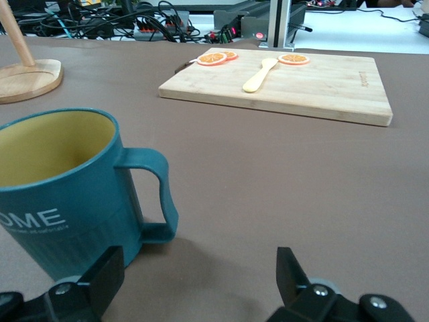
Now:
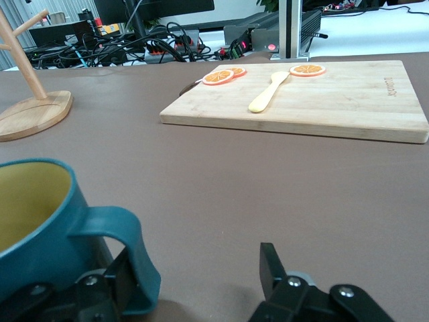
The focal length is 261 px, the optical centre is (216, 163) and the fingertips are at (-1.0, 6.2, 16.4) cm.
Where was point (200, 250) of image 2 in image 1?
[206, 200]
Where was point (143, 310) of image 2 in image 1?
[161, 240]
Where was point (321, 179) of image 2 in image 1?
[306, 150]
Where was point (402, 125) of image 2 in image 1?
[372, 110]
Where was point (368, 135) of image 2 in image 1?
[344, 117]
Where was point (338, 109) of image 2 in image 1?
[320, 94]
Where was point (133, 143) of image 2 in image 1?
[133, 113]
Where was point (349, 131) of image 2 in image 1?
[329, 112]
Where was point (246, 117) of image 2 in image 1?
[240, 95]
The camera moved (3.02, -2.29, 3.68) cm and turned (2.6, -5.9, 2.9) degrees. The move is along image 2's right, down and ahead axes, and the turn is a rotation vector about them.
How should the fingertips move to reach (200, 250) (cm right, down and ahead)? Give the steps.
Match in image 1: (206, 200)
Lens distortion: small
With the camera's turn undone = (206, 200) rotated by (-2.6, 5.9, -2.9) degrees = (235, 212)
Parallax in y = 212 − 250 = -38 px
Pixels from centre = 212 − 163 = 49 px
Depth = (focal length × move down − pixels from centre × move ahead) / parallax = (261 × (-2.29) − 49 × 3.68) / (-38) = (-597.69 − 180.32) / (-38) = -778.01 / (-38) = 20.5 cm
Right of the camera = (x − centre x) × depth / focal length = (200 − 216) × 20.5 / 261 = -1.3 cm
Down from the camera = (y − centre y) × depth / focal length = (250 − 163) × 20.5 / 261 = 6.8 cm
From the fingertips = (right, down, depth) − fingertips = (-1.3, 6.8, 20.5) − (-1.0, 6.2, 16.4) = (-0.3, 0.6, 4.1) cm
Between the fingers? no
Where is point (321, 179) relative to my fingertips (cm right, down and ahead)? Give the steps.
Match in image 1: (306, 150)
Lens distortion: small
With the camera's turn undone = (306, 150) rotated by (-2.6, 5.9, -2.9) degrees = (337, 156)
Parallax in y = 156 − 179 = -23 px
Pixels from centre = 156 − 163 = -7 px
Depth = (focal length × move down − pixels from centre × move ahead) / parallax = (261 × (-2.29) − (-7) × 3.68) / (-23) = (-597.69 − (-25.76)) / (-23) = -571.93 / (-23) = 24.9 cm
Right of the camera = (x − centre x) × depth / focal length = (321 − 216) × 24.9 / 261 = 10.0 cm
Down from the camera = (y − centre y) × depth / focal length = (179 − 163) × 24.9 / 261 = 1.5 cm
From the fingertips = (right, down, depth) − fingertips = (10.0, 1.5, 24.9) − (-1.0, 6.2, 16.4) = (11.0, -4.7, 8.5) cm
Between the fingers? no
